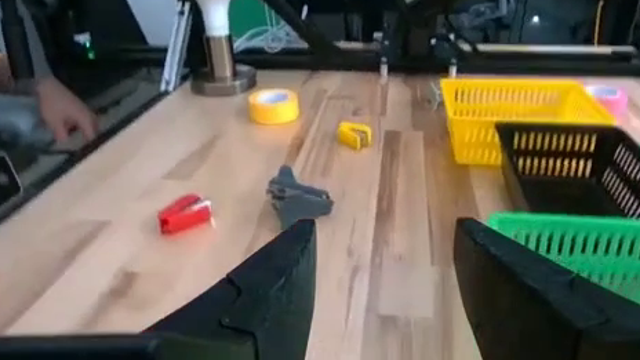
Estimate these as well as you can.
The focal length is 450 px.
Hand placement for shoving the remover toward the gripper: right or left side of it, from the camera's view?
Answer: left
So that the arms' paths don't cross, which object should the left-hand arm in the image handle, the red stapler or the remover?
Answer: the red stapler
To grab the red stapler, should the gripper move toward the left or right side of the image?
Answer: left
